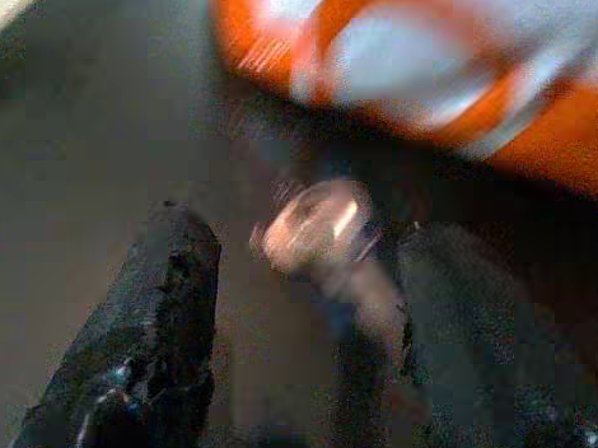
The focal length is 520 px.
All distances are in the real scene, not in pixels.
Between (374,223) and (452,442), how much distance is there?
0.091 meters

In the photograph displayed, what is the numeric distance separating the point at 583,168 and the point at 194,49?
158 mm

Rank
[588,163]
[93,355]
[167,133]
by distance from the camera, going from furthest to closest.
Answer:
1. [167,133]
2. [588,163]
3. [93,355]

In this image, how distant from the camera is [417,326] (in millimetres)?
85

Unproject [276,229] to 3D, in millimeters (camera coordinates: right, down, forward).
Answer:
(-7, 1, 145)

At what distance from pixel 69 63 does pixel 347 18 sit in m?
0.147

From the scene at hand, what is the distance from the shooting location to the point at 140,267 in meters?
0.076

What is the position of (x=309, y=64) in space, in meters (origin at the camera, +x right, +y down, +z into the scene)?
(0.003, -0.046, 0.145)

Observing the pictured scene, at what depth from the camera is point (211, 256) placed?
88mm

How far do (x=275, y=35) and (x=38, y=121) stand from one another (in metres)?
0.117

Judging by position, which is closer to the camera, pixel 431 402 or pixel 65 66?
pixel 431 402

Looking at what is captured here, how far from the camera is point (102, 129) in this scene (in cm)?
19.9

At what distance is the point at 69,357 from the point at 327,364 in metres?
0.087

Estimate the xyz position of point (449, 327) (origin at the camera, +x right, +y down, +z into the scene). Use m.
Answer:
(0.022, 0.015, 0.076)

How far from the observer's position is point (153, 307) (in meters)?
0.068

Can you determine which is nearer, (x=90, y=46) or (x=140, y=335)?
(x=140, y=335)

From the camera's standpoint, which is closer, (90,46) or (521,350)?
(521,350)

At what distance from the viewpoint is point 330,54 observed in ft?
0.453

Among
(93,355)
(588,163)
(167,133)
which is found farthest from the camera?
(167,133)

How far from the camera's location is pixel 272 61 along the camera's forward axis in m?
0.153

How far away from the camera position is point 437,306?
8.0cm

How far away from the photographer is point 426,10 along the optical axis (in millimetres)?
112

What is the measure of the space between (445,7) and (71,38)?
0.598 feet
